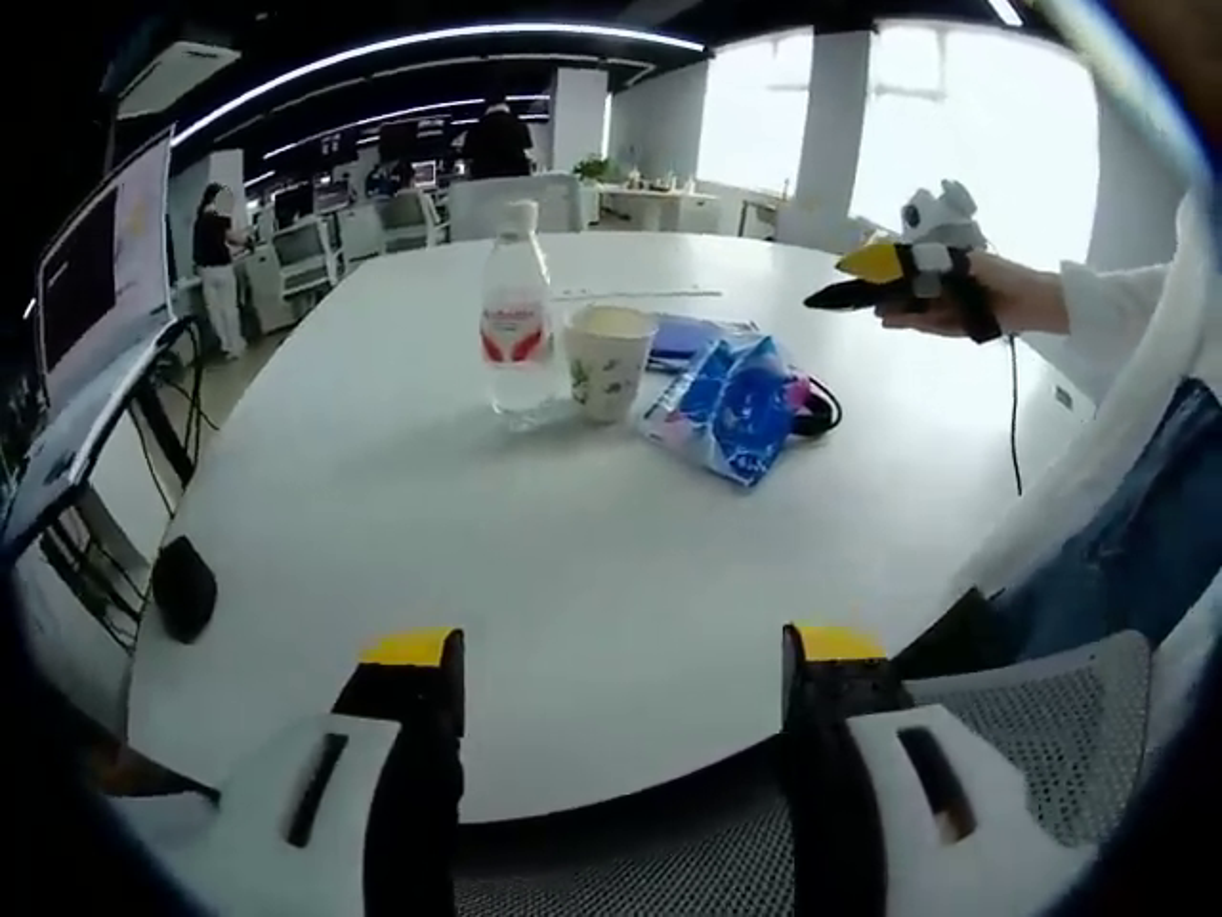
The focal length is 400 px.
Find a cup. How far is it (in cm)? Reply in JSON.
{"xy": [608, 339], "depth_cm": 27.8}
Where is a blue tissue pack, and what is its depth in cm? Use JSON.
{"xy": [728, 411], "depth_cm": 31.3}
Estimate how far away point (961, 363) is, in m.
0.57
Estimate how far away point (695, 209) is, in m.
3.07
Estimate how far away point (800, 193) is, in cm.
248.4
